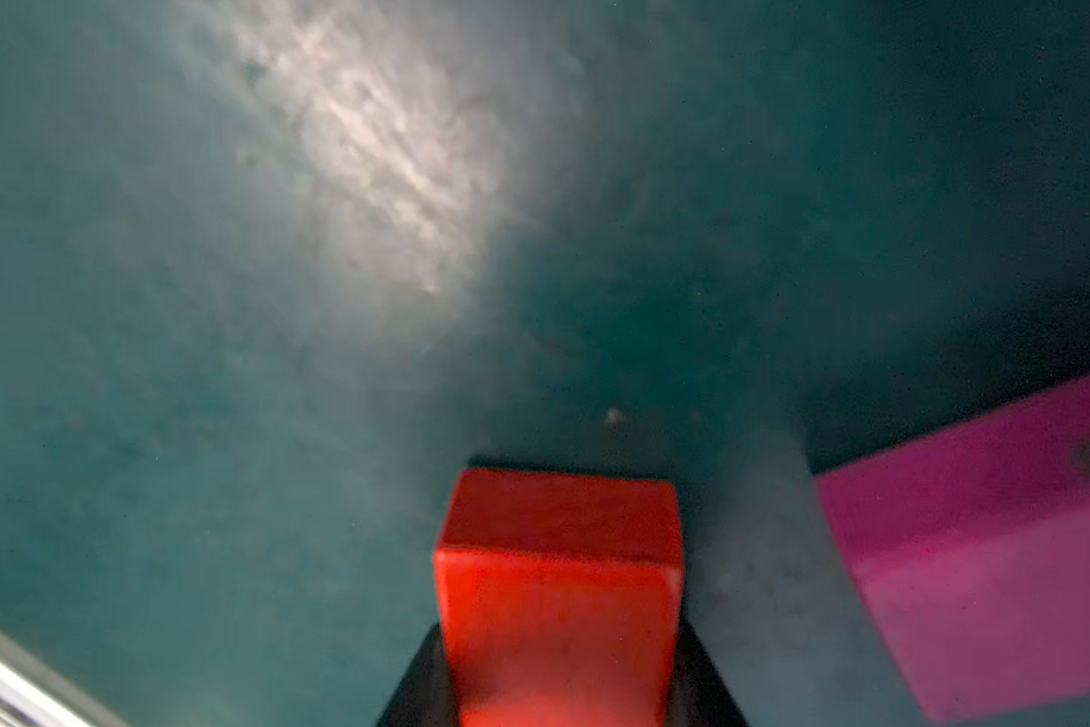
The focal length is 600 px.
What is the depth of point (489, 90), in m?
0.062
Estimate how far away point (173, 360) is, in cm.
8.4
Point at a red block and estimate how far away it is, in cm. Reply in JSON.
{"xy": [560, 550], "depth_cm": 7.3}
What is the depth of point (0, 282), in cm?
8.2
